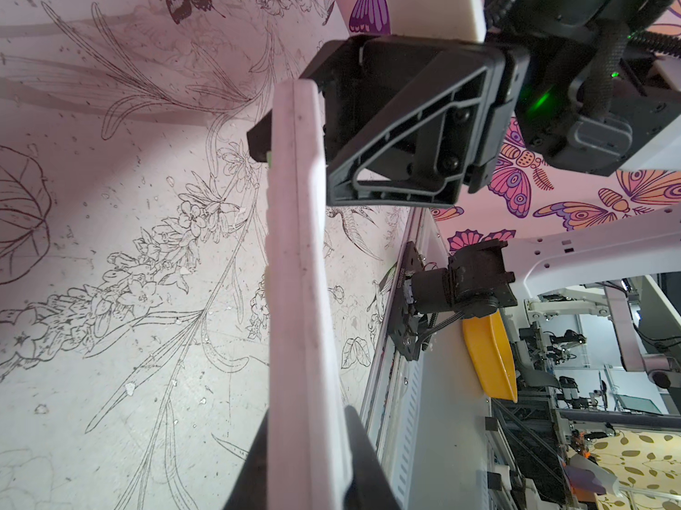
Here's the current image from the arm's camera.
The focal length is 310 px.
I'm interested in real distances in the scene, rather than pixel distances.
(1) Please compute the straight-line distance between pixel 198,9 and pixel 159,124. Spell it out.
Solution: Twelve centimetres.
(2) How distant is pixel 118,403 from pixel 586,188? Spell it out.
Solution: Eighty centimetres.
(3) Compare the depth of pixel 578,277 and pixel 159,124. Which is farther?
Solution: Pixel 578,277.
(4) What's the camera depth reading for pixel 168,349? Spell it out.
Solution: Eighteen centimetres.
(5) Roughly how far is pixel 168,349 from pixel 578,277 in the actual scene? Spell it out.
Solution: Forty-three centimetres.
